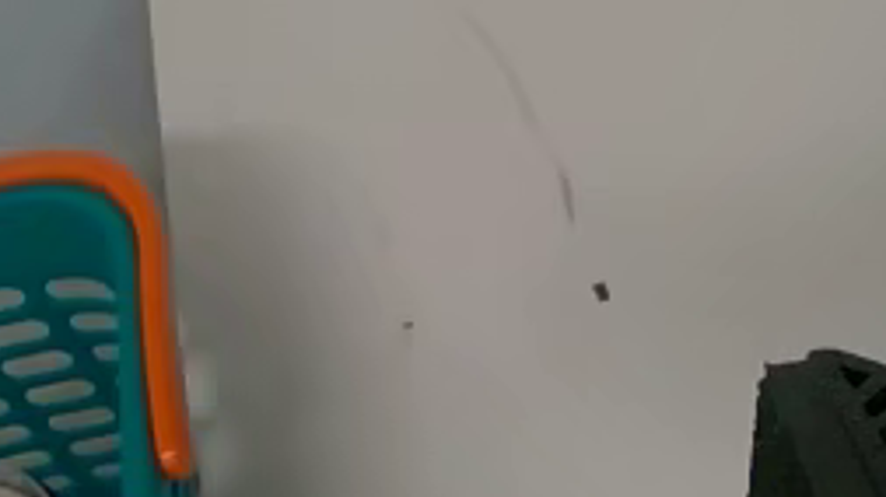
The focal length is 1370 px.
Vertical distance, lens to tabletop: 13.9 in.
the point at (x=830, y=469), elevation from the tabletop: 9.9 in.
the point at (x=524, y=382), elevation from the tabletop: 0.0 in.
